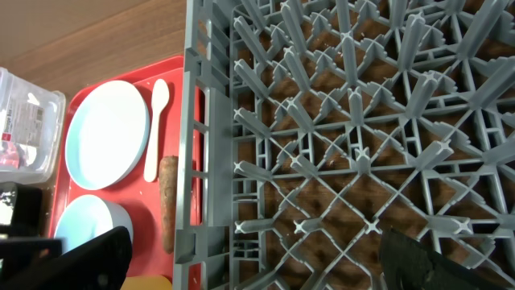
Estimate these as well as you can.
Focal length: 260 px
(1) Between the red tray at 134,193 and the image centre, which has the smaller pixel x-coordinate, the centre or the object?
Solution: the object
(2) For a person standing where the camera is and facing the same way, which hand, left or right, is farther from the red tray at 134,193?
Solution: right
